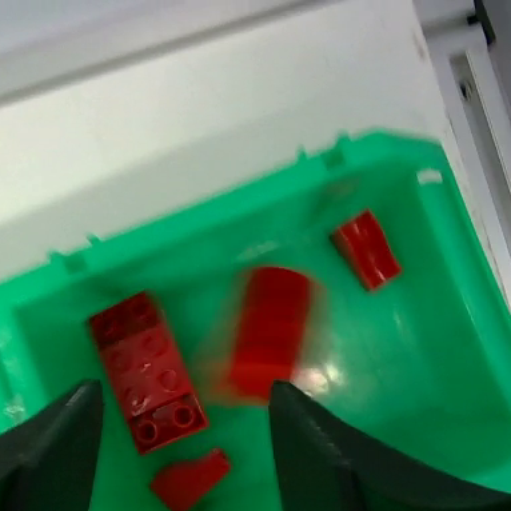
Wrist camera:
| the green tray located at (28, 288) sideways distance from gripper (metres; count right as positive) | -0.051 |
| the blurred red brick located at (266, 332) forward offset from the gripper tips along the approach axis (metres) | 0.055 |
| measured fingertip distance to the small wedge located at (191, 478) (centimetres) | 8.9 |
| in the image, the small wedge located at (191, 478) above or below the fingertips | below |
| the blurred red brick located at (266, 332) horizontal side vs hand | right |
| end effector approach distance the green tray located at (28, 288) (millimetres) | 37 |
